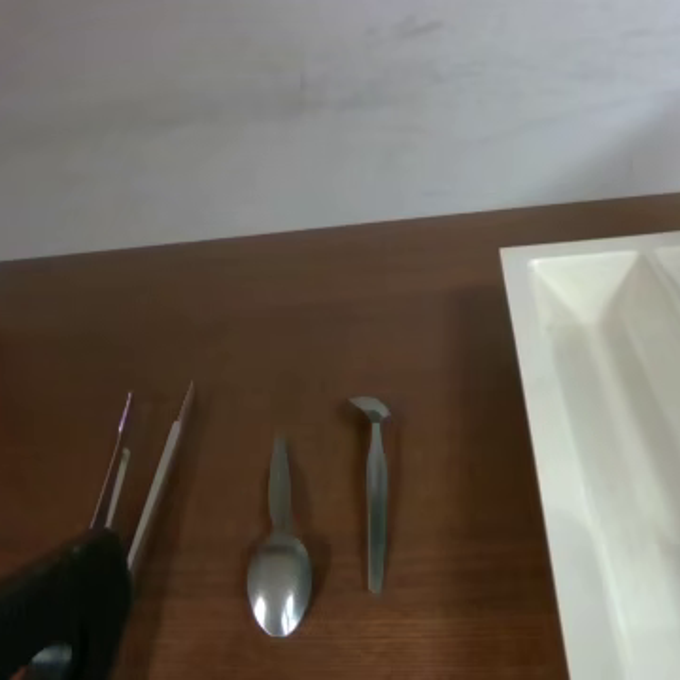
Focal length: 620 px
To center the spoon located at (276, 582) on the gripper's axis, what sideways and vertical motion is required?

Approximately 6.2 centimeters to the left and 13.4 centimeters down.

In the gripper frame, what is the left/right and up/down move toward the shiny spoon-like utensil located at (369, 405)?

Aligning the claw with the shiny spoon-like utensil located at (369, 405) in the gripper's frame takes 3.3 centimeters to the left and 12.7 centimeters down.

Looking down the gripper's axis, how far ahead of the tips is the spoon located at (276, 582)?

It's 11.7 centimeters.

